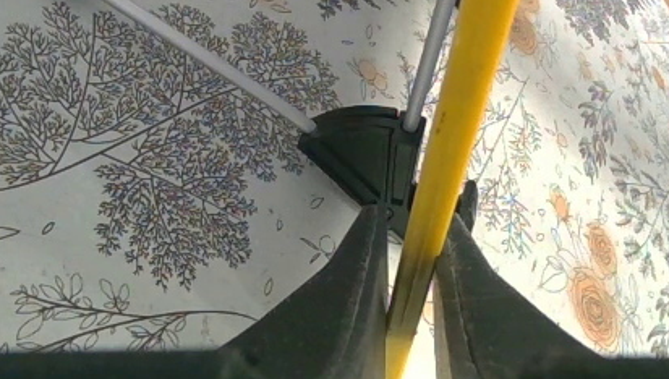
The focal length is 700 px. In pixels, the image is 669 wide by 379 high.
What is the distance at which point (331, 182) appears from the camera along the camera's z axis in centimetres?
25.3

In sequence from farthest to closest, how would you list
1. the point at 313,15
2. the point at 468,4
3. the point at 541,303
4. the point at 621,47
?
1. the point at 621,47
2. the point at 541,303
3. the point at 313,15
4. the point at 468,4

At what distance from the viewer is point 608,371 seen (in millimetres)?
33

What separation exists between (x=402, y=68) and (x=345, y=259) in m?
0.211

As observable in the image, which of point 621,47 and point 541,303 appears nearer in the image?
point 541,303

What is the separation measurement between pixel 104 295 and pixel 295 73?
112mm

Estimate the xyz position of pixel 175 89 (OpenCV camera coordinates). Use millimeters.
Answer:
(-49, -32, 225)

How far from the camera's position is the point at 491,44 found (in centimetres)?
8.4

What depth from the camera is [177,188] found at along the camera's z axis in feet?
0.695

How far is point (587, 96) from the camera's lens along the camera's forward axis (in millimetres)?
436

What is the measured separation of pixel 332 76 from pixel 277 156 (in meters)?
0.052

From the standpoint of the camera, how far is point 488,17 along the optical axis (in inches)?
3.17

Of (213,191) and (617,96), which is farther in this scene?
(617,96)

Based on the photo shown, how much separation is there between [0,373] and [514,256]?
11.48 inches

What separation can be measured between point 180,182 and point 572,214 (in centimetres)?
22.8

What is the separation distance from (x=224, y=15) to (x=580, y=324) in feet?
0.702

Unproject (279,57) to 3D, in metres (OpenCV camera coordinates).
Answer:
(-0.020, -0.049, 0.261)

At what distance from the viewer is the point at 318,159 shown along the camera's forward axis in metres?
0.248

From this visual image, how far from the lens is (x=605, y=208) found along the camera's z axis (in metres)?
0.390

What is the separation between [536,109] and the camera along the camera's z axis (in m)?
0.383

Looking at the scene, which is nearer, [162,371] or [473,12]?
[162,371]

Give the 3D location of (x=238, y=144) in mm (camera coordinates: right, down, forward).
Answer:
(-30, -15, 233)

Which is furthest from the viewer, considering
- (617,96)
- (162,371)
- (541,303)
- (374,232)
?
(617,96)
